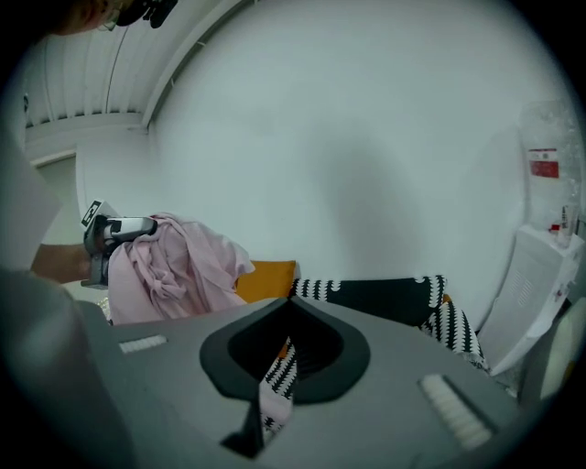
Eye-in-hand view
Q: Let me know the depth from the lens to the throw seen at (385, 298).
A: Roughly 52.9 cm.
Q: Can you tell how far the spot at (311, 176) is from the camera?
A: Its depth is about 58.4 cm.
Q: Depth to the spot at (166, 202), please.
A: Maybe 136.2 cm.
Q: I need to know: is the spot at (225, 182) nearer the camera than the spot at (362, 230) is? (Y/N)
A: N
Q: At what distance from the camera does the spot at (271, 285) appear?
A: Estimated at 73.3 cm.
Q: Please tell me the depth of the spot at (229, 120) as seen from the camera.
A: The spot at (229, 120) sits about 66.6 cm away.
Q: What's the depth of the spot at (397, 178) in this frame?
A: The spot at (397, 178) sits about 42.9 cm away.
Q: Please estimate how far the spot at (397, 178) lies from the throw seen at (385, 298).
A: My estimate is 51.9 cm.
